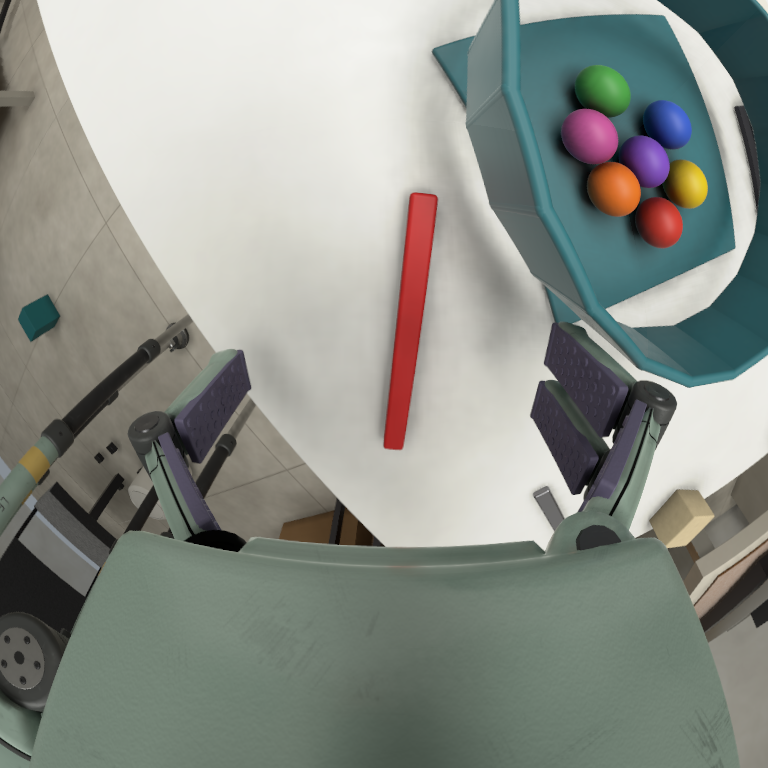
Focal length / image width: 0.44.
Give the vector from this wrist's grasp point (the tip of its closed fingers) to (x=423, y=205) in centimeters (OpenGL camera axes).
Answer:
(1.2, 6.9, 0.3)

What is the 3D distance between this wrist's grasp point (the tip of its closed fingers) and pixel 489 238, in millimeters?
78

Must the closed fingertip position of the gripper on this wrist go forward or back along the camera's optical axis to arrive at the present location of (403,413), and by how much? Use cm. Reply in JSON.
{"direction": "forward", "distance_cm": 5.2}

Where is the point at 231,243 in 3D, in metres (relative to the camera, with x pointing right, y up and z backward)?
(-0.077, 0.071, -0.148)

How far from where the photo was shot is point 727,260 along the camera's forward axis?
12.7 cm

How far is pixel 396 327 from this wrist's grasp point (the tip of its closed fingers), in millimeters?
35

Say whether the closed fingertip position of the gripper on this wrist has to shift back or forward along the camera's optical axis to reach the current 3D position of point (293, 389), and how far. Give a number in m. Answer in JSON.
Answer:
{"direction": "forward", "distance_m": 0.061}

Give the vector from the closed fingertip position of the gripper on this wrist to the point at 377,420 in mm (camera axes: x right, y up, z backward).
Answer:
(-8, -28, -70)

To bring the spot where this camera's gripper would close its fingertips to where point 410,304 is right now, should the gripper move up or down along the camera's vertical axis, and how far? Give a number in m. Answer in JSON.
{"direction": "up", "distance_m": 0.030}

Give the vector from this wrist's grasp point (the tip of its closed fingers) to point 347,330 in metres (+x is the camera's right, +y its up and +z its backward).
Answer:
(-0.023, 0.022, -0.041)

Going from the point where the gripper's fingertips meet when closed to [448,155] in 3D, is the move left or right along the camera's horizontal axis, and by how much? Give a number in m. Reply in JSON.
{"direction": "right", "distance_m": 0.025}

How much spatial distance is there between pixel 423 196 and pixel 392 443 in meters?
0.132

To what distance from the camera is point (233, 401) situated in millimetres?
120

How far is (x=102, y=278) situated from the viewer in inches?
35.49

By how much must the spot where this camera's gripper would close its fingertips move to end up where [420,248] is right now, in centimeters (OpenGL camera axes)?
(1.2, 5.3, -0.7)

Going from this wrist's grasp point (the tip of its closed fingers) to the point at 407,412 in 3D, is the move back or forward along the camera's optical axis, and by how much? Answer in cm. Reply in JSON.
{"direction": "forward", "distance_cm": 5.2}

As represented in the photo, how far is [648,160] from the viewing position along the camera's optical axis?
0.295 ft

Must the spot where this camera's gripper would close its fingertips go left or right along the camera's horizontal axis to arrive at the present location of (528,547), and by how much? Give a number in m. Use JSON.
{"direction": "right", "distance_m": 0.017}
